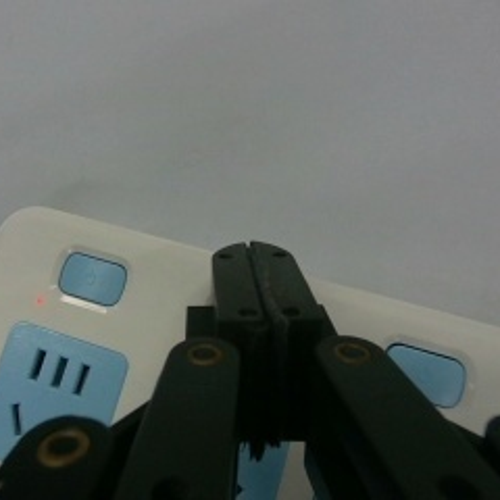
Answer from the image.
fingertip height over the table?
The drop is 30 millimeters.
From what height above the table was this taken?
The camera is at 143 millimeters.
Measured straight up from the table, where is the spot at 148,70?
Its height is 0 millimeters.
